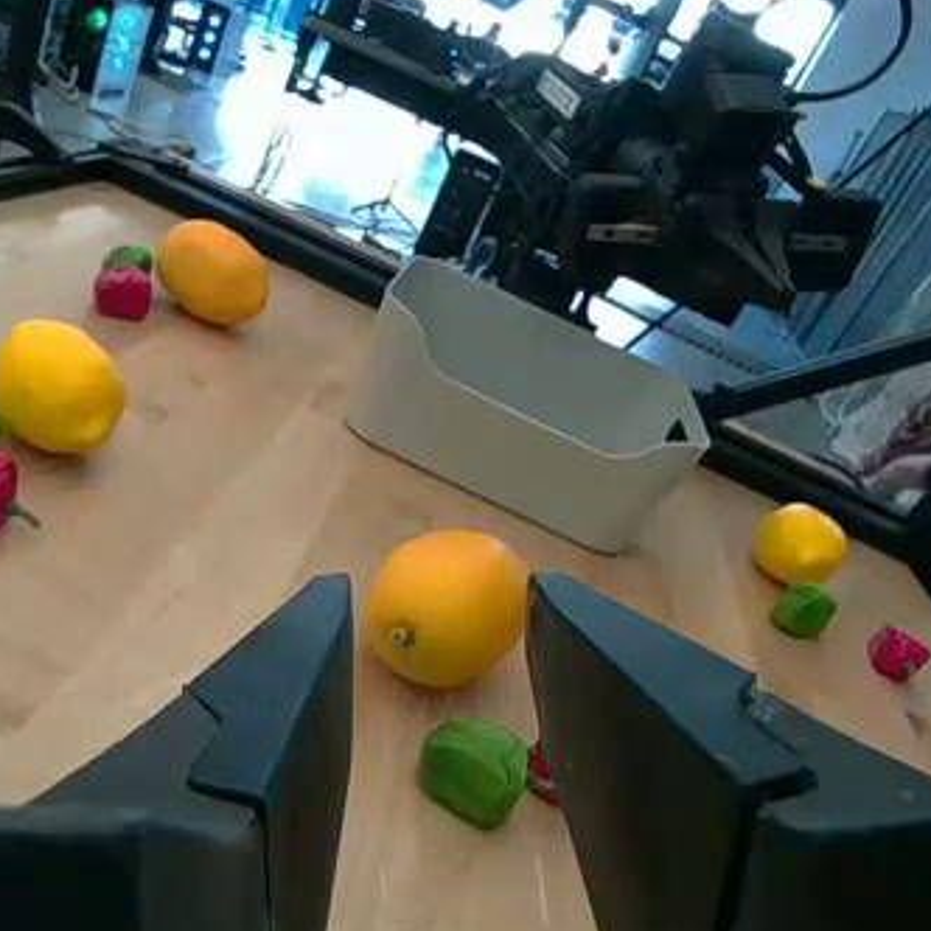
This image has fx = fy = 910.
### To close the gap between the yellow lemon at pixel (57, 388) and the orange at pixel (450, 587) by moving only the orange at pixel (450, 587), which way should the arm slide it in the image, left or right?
left

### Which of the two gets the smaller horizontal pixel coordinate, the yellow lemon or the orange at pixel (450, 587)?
the yellow lemon

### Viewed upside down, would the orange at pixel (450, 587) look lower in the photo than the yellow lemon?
no

